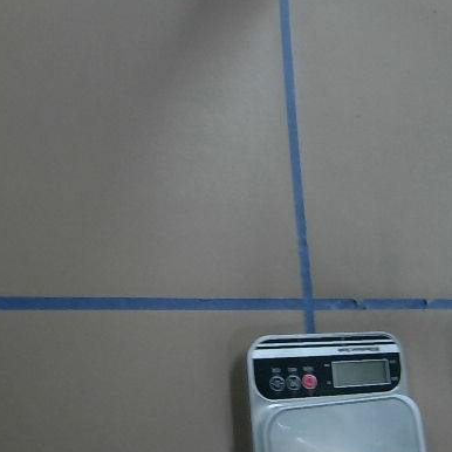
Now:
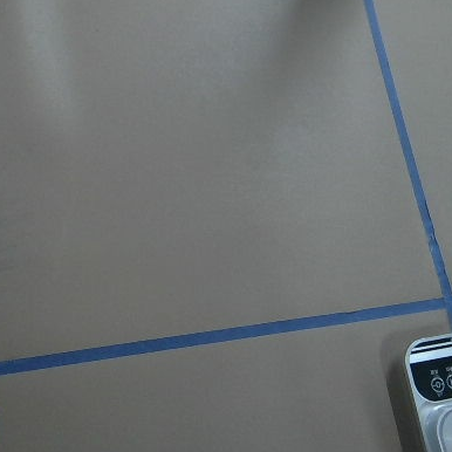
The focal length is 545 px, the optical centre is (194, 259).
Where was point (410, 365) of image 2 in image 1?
[253, 361]
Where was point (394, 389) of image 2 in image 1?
[235, 382]
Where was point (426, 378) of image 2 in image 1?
[267, 376]
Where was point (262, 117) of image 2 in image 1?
[150, 86]
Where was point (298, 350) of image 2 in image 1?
[142, 330]
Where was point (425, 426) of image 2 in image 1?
[256, 423]
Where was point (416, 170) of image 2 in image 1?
[300, 168]
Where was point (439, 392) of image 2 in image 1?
[277, 391]
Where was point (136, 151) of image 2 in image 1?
[4, 96]
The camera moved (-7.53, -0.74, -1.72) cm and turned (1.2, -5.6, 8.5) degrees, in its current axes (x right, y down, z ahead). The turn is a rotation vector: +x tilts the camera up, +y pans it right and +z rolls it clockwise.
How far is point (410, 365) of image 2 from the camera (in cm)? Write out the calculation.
Match in image 1: (253, 361)
Lens distortion: small
Without the rotation = (253, 361) rotated by (-1.2, 5.6, -8.5) degrees = (324, 361)
Shift in x = 324 - 410 = -86 px
Pixels from centre = 324 - 194 = 130 px
Depth = (focal length * move right - pixels from centre * move ahead) / shift = (545 * (-7.53) - 130 * (-1.72)) / (-86) = (-4103.85 - (-223.6)) / (-86) = -3880.25 / (-86) = 45.1 cm
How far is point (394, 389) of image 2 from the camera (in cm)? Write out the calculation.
Match in image 1: (235, 382)
Lens distortion: small
Without the rotation = (235, 382) rotated by (-1.2, 5.6, -8.5) degrees = (308, 384)
Shift in x = 308 - 394 = -86 px
Pixels from centre = 308 - 194 = 114 px
Depth = (focal length * move right - pixels from centre * move ahead) / shift = (545 * (-7.53) - 114 * (-1.72)) / (-86) = (-4103.85 - (-196.08)) / (-86) = -3907.77 / (-86) = 45.4 cm
